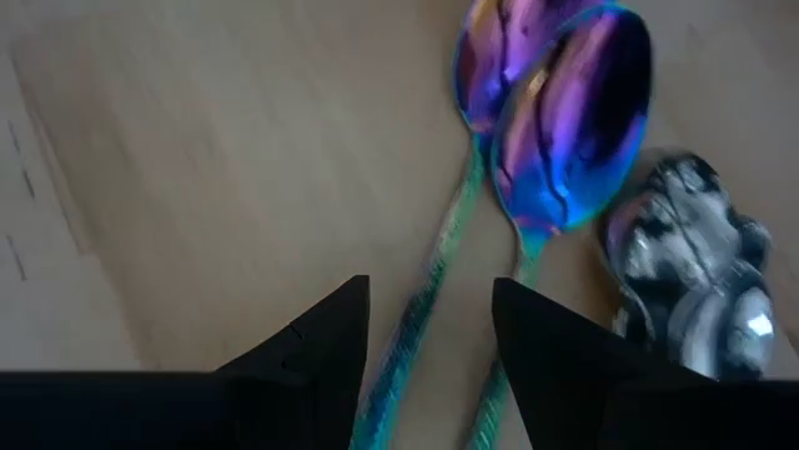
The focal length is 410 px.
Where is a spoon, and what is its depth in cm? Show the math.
Position in the image: (576, 111)
Edges: (505, 101), (626, 177)
Size in pixels = √((626 − 505)² + (177 − 101)²) = 143 px
True size ≈ 4.2 cm
Distance from the camera = focal length × true size ÷ size in pixels = 410 × 4.2 ÷ 143 = 12.0 cm
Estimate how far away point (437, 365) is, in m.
0.12
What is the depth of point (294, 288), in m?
0.12
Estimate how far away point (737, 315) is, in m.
0.11
